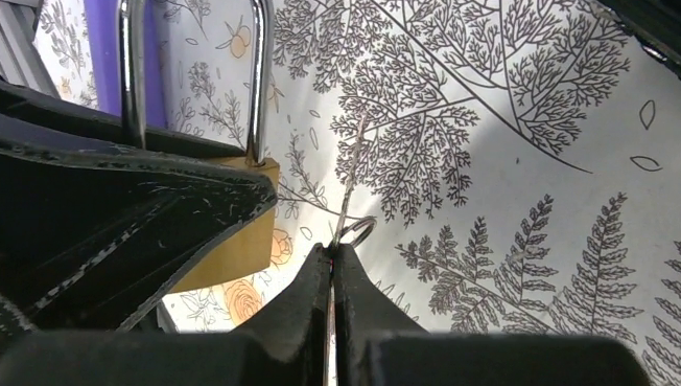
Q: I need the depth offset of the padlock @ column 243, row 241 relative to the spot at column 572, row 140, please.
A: 4.3 cm
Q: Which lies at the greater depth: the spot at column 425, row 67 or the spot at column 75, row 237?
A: The spot at column 425, row 67
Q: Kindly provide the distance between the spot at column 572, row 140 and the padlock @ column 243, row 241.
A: 11.4 cm
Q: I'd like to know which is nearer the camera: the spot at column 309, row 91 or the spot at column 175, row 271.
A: The spot at column 175, row 271
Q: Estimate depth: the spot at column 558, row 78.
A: 12.6 cm
